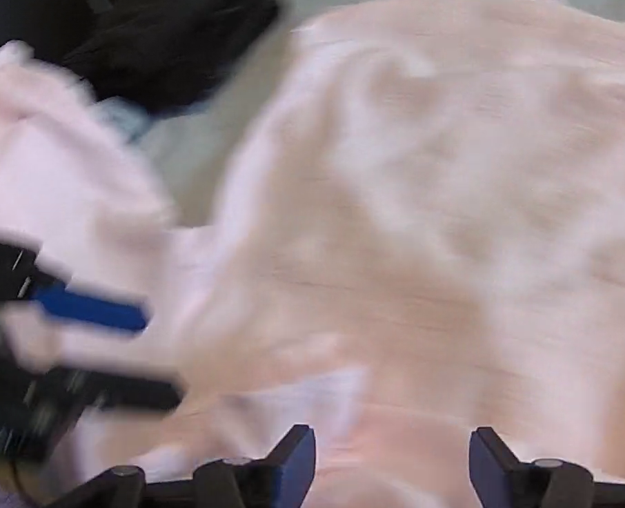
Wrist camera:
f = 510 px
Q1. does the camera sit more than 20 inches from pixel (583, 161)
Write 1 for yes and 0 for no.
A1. 0

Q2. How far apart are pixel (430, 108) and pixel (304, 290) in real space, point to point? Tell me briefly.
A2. Roughly 6.8 inches.

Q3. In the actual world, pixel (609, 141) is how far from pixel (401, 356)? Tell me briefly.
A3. 8.3 inches

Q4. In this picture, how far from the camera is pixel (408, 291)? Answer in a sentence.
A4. The camera is 10.9 inches from pixel (408, 291).

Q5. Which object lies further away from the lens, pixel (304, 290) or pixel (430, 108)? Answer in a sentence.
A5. Pixel (430, 108) is more distant.

